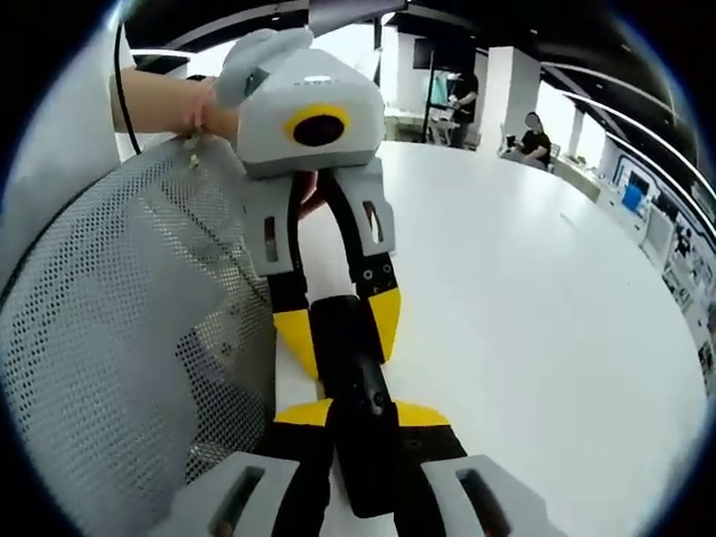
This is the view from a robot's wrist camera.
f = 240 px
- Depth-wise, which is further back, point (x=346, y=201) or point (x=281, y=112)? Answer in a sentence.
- Point (x=346, y=201) sits farther back.
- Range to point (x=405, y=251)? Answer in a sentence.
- Its depth is about 9.4 inches.
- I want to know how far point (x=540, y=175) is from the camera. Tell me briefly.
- Roughly 24.9 inches.
